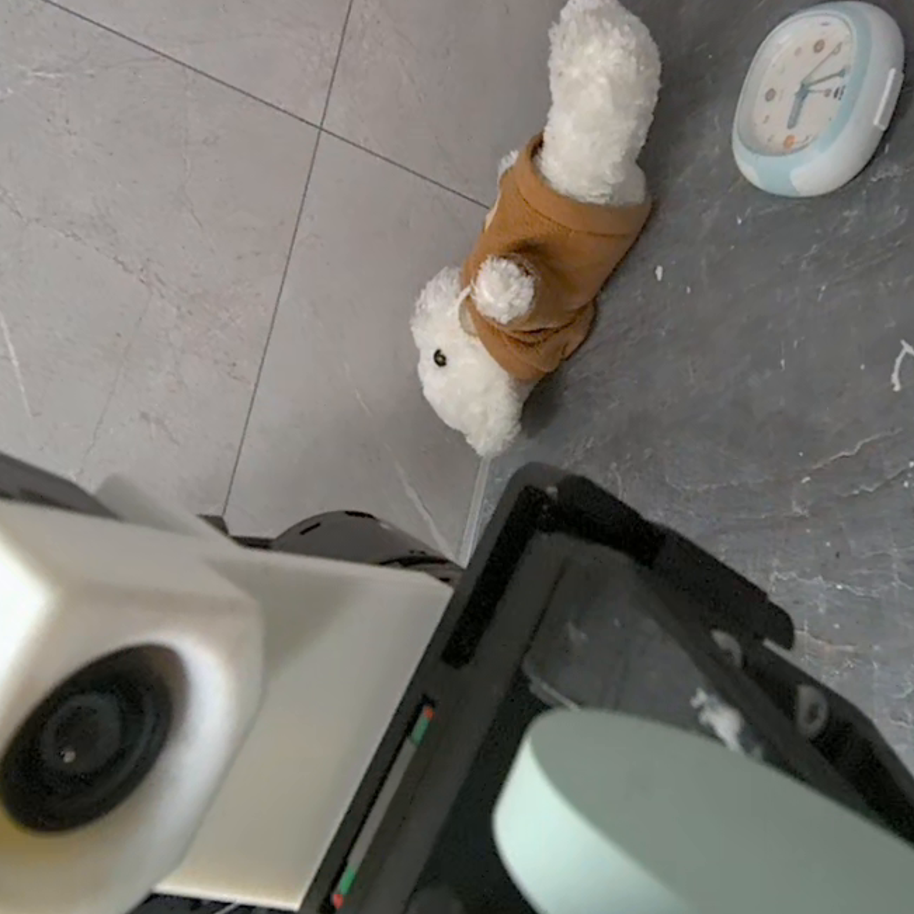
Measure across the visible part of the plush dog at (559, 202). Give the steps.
True span ≈ 29.3 cm
Opposite edges: (449, 425), (645, 30)
Span in pixels = √((645 - 449)² + (425 - 30)²) = 441 px
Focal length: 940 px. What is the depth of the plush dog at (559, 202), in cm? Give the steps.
Depth = focal length · true span / span in pixels = 940 · 29.3 / 441 = 62.5 cm
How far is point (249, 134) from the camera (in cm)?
71.9
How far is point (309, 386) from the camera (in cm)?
76.1
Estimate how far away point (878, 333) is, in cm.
50.8
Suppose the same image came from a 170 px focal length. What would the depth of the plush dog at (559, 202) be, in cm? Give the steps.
Depth = focal length · true span / span in pixels = 170 · 29.3 / 441 = 11.3 cm
